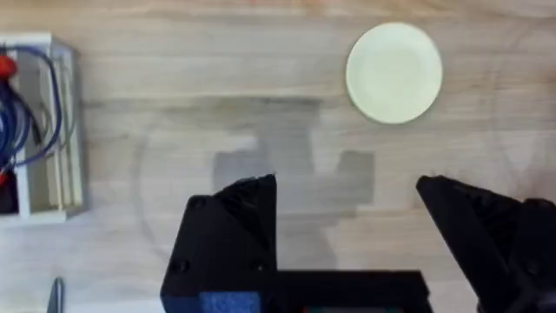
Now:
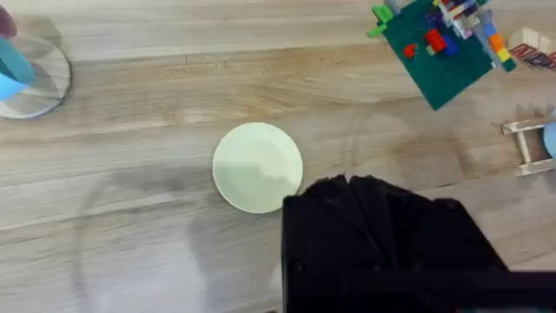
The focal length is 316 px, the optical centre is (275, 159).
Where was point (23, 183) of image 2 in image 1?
[168, 55]
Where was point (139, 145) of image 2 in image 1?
[276, 33]
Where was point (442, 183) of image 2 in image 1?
out of view
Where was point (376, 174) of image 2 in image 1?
[520, 102]
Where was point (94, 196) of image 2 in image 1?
[230, 79]
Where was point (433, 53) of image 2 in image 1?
out of view
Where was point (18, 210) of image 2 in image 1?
[164, 81]
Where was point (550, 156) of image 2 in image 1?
out of view
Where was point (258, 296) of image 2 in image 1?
[371, 203]
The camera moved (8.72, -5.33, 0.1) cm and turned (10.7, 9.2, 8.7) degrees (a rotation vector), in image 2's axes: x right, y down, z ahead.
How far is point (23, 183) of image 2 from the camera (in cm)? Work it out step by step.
Match in image 1: (168, 55)
Lens distortion: small
With the camera's turn undone = (168, 55) rotated by (-10.7, -9.2, -8.7) degrees = (102, 134)
Disparity in x = 102 - 23 = 79 px
Pixels from centre = 102 - 275 = -173 px
Depth = (focal length * move right - pixels from centre * move ahead) / disparity = (316 * 8.72 - (-173) * 0.1) / 79 = (2755.52 - (-17.3)) / 79 = 2772.82 / 79 = 35.1 cm
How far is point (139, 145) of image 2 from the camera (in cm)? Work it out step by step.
Match in image 1: (276, 33)
Lens distortion: small
With the camera's turn undone = (276, 33) rotated by (-10.7, -9.2, -8.7) degrees = (212, 101)
Disparity in x = 212 - 139 = 73 px
Pixels from centre = 212 - 275 = -63 px
Depth = (focal length * move right - pixels from centre * move ahead) / disparity = (316 * 8.72 - (-63) * 0.1) / 73 = (2755.52 - (-6.3)) / 73 = 2761.82 / 73 = 37.8 cm
